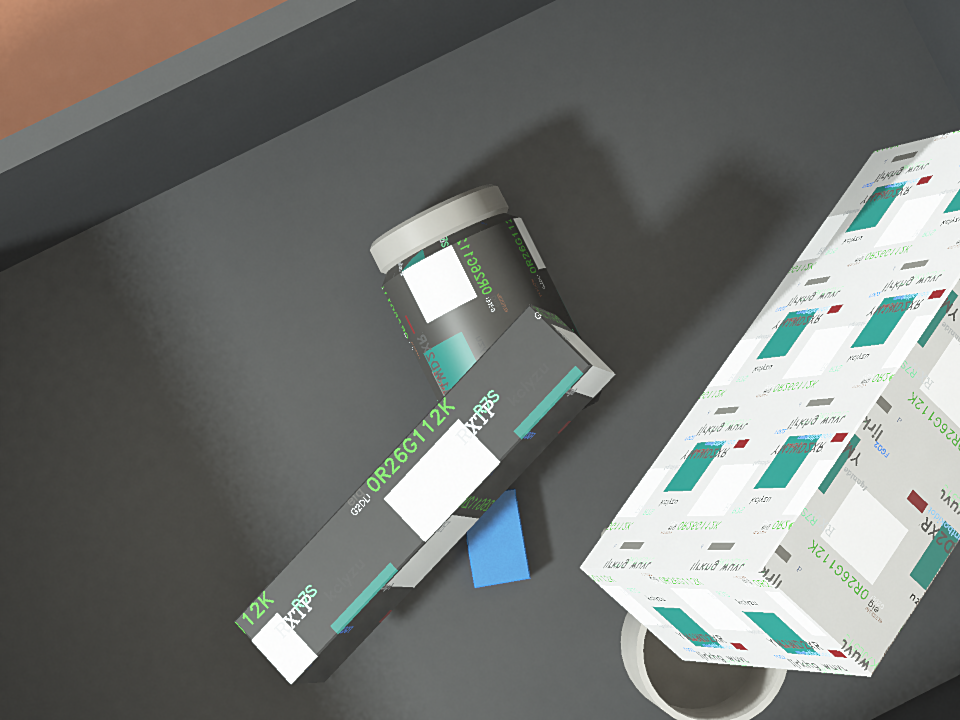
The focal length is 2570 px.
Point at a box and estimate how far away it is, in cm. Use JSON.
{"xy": [424, 496], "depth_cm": 112.1}
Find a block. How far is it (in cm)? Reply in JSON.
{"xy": [498, 544], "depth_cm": 120.7}
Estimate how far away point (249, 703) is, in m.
1.22
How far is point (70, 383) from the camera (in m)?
1.22
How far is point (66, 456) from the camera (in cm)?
122.0
